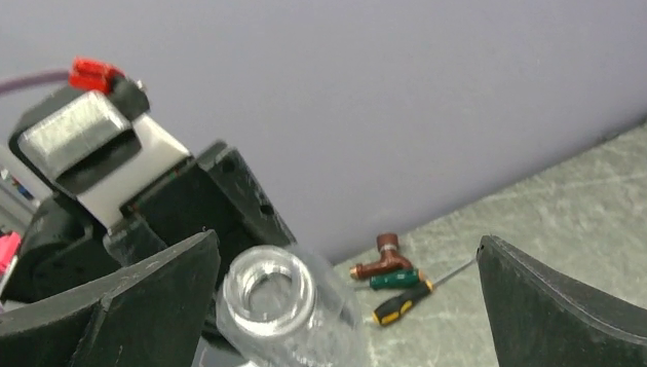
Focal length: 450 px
[request] The spot at pixel (x=595, y=252) is how far from the spot at pixel (x=44, y=94)? (in mm)
[reply] 788 mm
[request] Where along the depth axis is the spot at pixel (x=595, y=252), counting from the camera? (in mm)
[reply] 625 mm
[request] How far from the camera would you say the spot at pixel (x=618, y=126) is? (in mm)
[reply] 790 mm
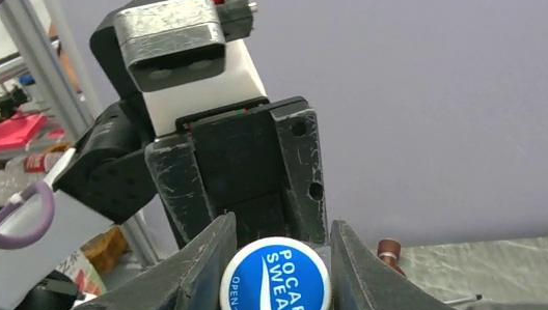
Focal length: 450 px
[request] The spot at pixel (x=512, y=114) is how far from the spot at pixel (x=541, y=121)? (in mm)
[reply] 47 mm
[request] Where along the depth axis is the spot at pixel (x=472, y=29), counting from the camera? (in mm)
[reply] 573 mm
[request] How far from the camera would you say the spot at pixel (x=524, y=94) is? (in mm)
[reply] 617 mm
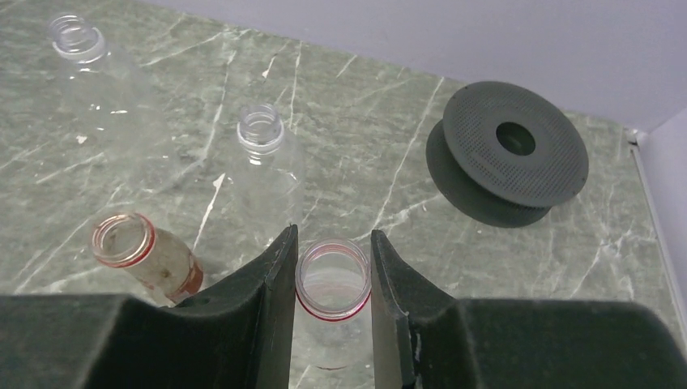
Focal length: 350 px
[request] The spot at pixel (x=643, y=24) is how far from the spot at pixel (x=236, y=92)? (in mm)
[reply] 565 mm
[request] Where along the depth axis is the spot at pixel (x=236, y=92), counting from the camera? (in mm)
[reply] 502 mm
[request] How far from the camera would you say the spot at pixel (x=620, y=71) is? (in mm)
[reply] 530 mm
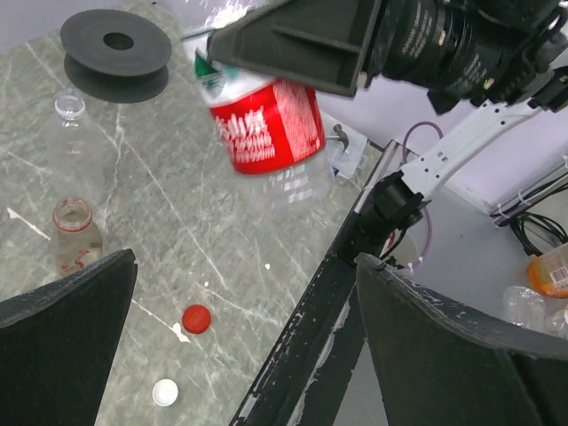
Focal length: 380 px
[request] The spot at pixel (x=551, y=235) is how far from the spot at pixel (x=325, y=210)? (in mm)
[reply] 593 mm
[request] Where along the depth axis is the spot at pixel (x=330, y=103), counting from the camera? (in mm)
[reply] 942 mm
[request] How far from the camera would you say the spot at pixel (x=392, y=328) is? (in mm)
[reply] 109 mm
